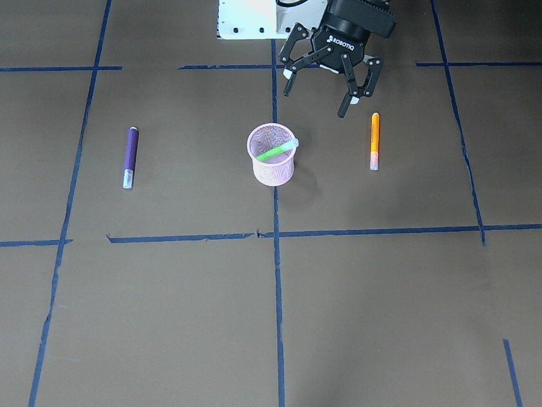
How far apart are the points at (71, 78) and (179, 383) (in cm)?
68.2
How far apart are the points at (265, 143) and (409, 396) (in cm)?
53.3
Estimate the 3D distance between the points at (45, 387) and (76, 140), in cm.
46.1
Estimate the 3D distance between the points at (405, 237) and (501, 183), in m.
0.239
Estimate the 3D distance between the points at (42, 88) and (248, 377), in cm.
74.5
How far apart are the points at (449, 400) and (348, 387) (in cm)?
17.0
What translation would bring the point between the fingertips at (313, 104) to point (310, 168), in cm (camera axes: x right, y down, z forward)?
-0.2, 9.2, 21.7
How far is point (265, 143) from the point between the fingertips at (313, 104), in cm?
24.0
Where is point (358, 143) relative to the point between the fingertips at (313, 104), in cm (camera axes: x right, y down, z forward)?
10.0, 3.8, 24.7
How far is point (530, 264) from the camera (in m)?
0.837
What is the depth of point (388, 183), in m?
0.889
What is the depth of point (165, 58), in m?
0.996
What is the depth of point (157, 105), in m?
0.938
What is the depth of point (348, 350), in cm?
75.5
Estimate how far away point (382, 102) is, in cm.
97.2
